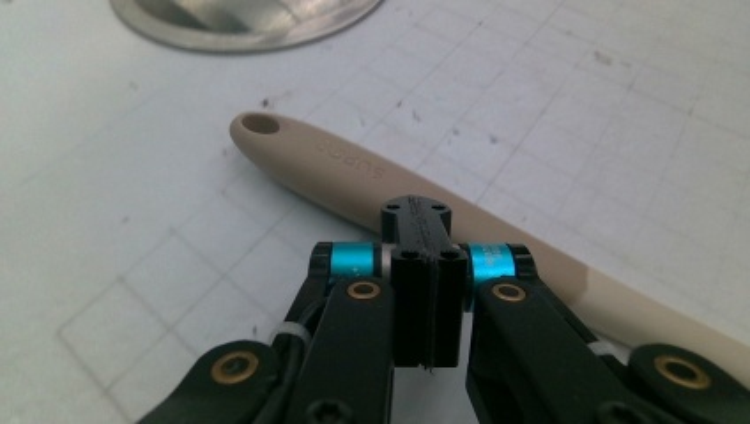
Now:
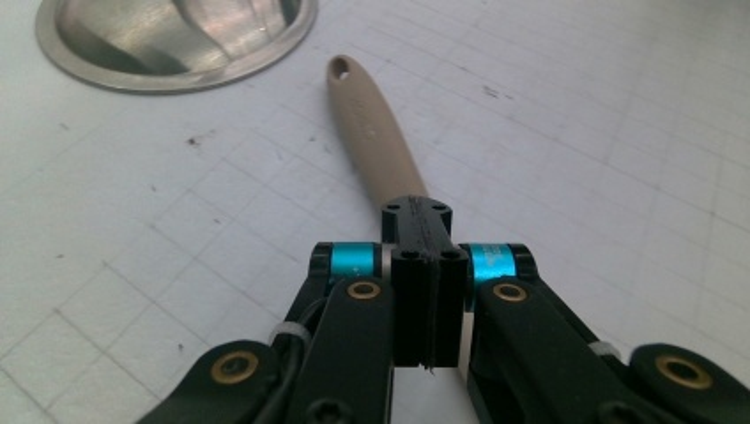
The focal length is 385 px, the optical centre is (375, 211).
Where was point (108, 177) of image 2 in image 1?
[177, 138]
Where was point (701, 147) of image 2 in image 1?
out of view
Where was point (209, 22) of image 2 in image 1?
out of view
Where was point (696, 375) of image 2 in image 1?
on the gripper
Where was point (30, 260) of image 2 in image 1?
[95, 223]
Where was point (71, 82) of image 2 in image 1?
[141, 41]
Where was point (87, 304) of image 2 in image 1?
[153, 274]
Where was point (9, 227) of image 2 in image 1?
[76, 186]
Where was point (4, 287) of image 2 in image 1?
[69, 249]
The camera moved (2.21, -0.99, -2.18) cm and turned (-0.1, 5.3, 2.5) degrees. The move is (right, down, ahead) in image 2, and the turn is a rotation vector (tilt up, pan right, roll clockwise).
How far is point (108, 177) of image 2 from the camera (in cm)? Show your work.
Match in image 1: (177, 138)
Lens distortion: small
Without the rotation = (177, 138) rotated by (0.1, -5.3, -2.5) degrees = (126, 143)
Parallax in y = 143 − 177 = -34 px
Pixels from centre = 143 − 211 = -68 px
Depth = (focal length × move down − pixels from centre × move ahead) / parallax = (385 × (-0.99) − (-68) × (-2.18)) / (-34) = (-381.15 − 148.24) / (-34) = -529.39 / (-34) = 15.6 cm
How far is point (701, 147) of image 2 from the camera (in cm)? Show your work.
Match in image 1: out of view, so can't triangulate
Depth ≈ 18.9 cm
